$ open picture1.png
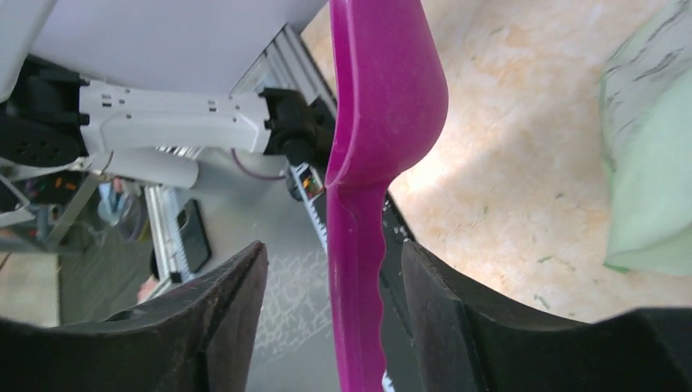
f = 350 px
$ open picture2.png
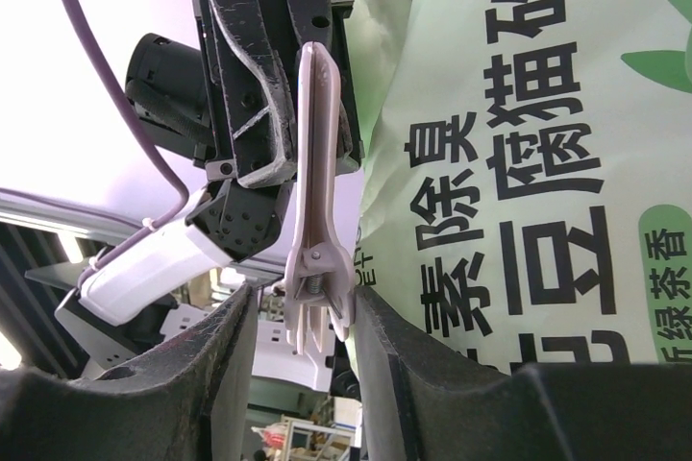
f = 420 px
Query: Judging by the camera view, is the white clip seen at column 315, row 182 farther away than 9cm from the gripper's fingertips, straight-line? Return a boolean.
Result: false
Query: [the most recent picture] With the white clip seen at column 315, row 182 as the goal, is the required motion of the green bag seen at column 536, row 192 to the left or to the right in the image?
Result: left
